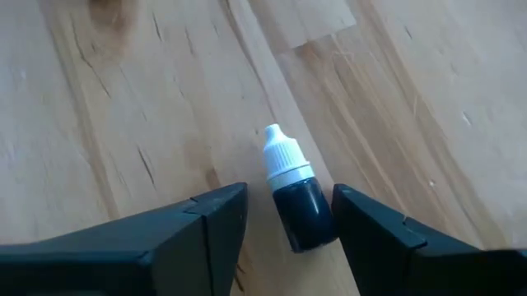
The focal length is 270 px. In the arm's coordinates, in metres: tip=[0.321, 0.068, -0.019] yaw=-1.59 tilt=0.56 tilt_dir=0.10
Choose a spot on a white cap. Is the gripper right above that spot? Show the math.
White cap: pixel (285, 156)
Spot straight below the gripper: (294, 193)
Gap right in the picture ~ -0.004 m
Gap up in the picture ~ 0.012 m
Picture right, in the arm's axes = (cos(yaw), sin(yaw)) = (cos(-1.59), sin(-1.59)) = (-0.019, -1.000)
Picture up, in the arm's axes = (-sin(yaw), cos(yaw)) = (1.000, -0.019)
Move = gap right * picture right + gap up * picture up = -0.004 * (-0.019, -1.000) + 0.012 * (1.000, -0.019) = (0.012, 0.004) m
New position = tip + move = (0.321, 0.068) + (0.012, 0.004) = (0.333, 0.072) m
Length of the move = sqrt(0.012**2 + 0.004**2) = 0.013 m
Lined up (within 0.02 m)? 0.013 < 0.02, so yes
